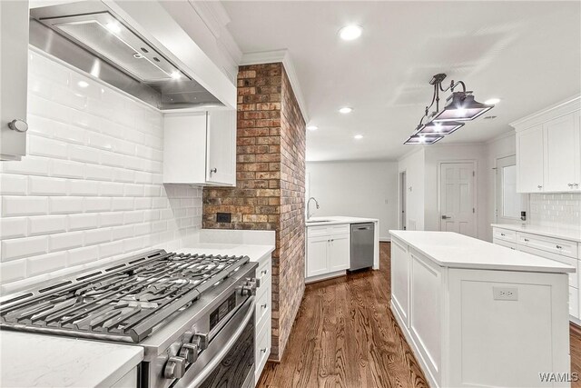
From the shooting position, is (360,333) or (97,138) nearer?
(97,138)

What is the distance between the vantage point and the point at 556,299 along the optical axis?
4.94 feet

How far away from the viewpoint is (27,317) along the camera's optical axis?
77 centimetres

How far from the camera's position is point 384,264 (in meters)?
5.27

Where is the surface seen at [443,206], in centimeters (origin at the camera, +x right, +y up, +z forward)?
(315, -26, 561)

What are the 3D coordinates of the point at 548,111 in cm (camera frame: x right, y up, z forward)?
(316, 101, 334)

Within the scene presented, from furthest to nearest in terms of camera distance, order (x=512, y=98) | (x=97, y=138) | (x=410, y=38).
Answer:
(x=512, y=98), (x=410, y=38), (x=97, y=138)

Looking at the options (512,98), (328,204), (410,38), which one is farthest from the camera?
(328,204)

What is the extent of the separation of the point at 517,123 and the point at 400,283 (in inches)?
123

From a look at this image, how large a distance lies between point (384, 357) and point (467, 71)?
8.33 ft

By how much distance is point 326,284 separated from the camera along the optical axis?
406 cm

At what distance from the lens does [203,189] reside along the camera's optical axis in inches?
88.5

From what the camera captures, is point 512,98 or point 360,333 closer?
point 360,333

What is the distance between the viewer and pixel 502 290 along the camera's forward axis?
5.15 feet

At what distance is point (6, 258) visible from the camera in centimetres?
94

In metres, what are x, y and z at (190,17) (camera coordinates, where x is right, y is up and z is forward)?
(-0.42, 0.73, 1.13)

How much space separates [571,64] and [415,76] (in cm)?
123

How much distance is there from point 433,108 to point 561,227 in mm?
2225

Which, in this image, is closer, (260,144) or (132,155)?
(132,155)

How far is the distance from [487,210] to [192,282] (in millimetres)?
6005

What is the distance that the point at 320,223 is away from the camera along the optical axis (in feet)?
13.4

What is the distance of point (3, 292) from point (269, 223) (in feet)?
4.66

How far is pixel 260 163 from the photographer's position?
6.94 ft
